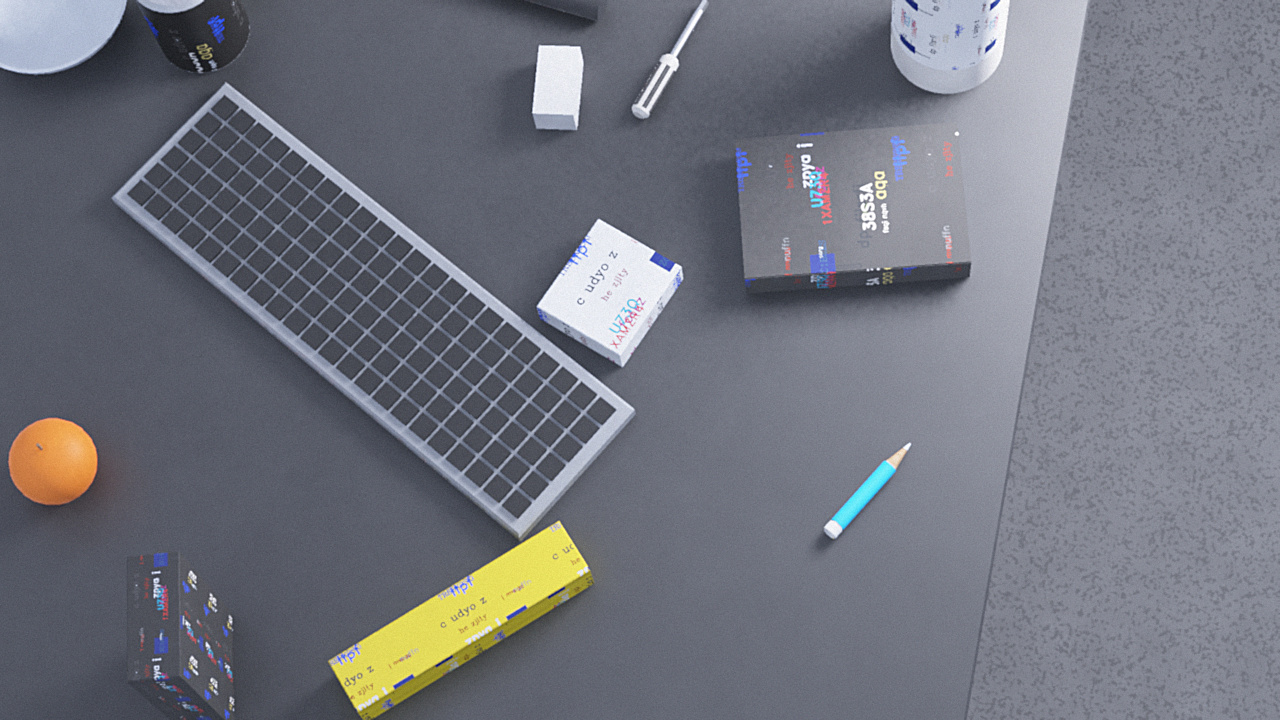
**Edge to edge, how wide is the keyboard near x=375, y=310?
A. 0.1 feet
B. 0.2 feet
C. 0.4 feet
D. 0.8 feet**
C.

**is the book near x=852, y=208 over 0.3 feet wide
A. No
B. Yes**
B.

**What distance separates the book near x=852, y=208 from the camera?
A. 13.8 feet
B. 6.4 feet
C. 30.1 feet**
B.

